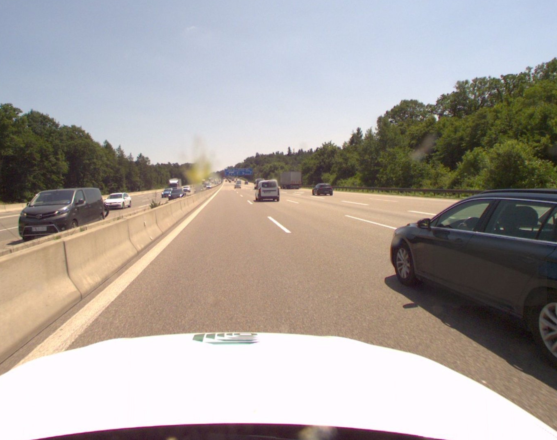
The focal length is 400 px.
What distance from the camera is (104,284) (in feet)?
19.6

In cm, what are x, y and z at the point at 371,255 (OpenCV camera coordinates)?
(182, 69, 869)

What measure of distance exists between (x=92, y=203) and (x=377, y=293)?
13.8 meters

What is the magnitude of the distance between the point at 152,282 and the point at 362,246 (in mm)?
5500

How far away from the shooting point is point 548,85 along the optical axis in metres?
69.3

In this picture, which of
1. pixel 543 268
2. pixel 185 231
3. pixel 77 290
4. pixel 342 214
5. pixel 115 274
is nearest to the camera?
pixel 543 268

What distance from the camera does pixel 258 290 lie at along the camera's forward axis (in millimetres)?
5853

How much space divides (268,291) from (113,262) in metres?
3.01

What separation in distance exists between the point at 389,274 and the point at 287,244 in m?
3.48

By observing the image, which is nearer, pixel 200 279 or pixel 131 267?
pixel 200 279

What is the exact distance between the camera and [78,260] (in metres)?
5.57

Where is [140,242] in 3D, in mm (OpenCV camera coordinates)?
(-3336, 543, 9147)

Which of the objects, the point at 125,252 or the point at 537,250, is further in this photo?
the point at 125,252

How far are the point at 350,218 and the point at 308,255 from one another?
8677 millimetres

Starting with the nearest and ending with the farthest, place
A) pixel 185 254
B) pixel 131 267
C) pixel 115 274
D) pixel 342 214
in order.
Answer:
1. pixel 115 274
2. pixel 131 267
3. pixel 185 254
4. pixel 342 214

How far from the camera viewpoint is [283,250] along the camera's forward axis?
30.6 ft

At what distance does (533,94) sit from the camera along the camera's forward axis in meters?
60.0

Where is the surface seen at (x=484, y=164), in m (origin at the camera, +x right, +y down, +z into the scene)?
(20.82, -5.90, 44.75)

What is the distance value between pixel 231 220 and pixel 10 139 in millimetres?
76728

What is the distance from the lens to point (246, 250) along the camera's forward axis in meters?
9.27

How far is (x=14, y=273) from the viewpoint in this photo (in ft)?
12.5

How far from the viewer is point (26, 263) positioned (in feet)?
13.3

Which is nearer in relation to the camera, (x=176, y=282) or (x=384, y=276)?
(x=176, y=282)
